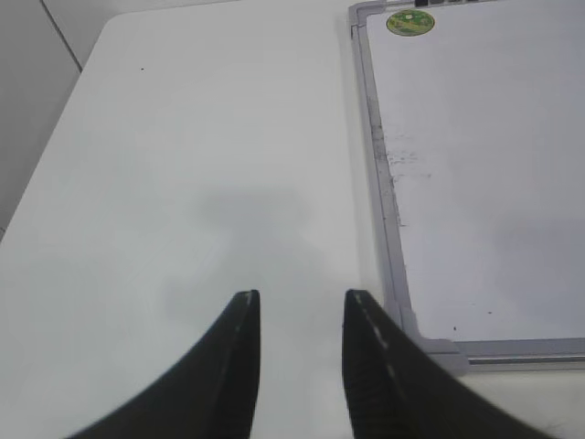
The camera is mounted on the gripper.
Prompt: Where in the image do you see any board, and how far from the camera (in meters)?
Response: (475, 165), 0.382 m

